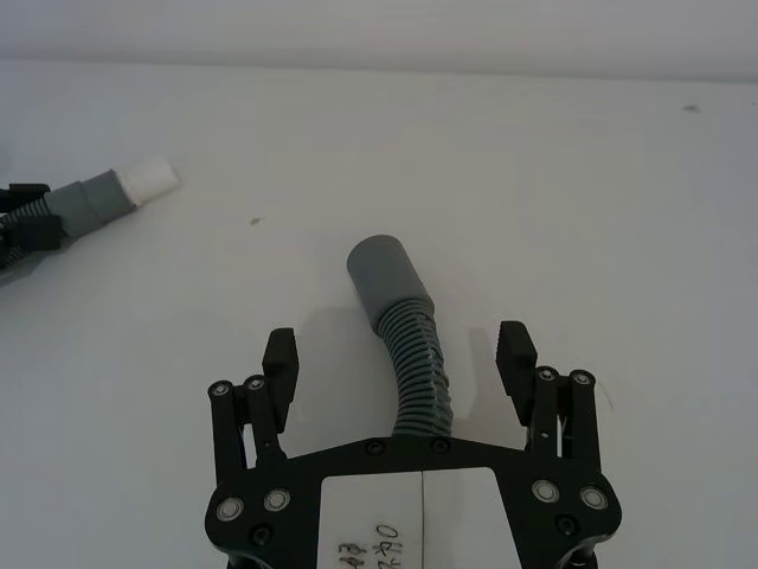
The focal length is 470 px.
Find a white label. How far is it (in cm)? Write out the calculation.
Position in the image: (361, 536)
Opposite edges: (320, 518), (506, 518)
Span in pixels = 506 − 320 = 186 px
Actual span ≈ 4.0 cm
Distance from the camera = focal length × actual span ÷ span in pixels = 470 × 4.0 ÷ 186 = 10.1 cm
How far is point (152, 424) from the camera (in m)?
0.190
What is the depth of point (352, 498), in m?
0.105
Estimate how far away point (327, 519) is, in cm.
10.1
